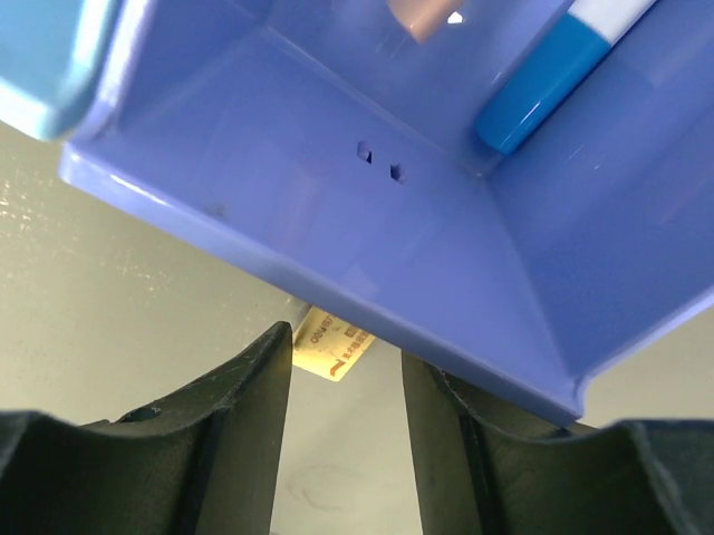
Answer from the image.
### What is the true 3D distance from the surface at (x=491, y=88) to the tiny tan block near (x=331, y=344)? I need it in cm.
My estimate is 9.0 cm.

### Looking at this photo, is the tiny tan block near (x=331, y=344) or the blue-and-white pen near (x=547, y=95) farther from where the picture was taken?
the tiny tan block

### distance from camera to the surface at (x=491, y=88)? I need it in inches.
About 4.2 in from the camera.

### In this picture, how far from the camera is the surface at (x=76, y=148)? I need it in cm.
Around 4.1 cm.

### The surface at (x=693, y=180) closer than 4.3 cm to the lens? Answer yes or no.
no

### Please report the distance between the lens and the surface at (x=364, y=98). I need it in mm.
The depth is 107 mm.

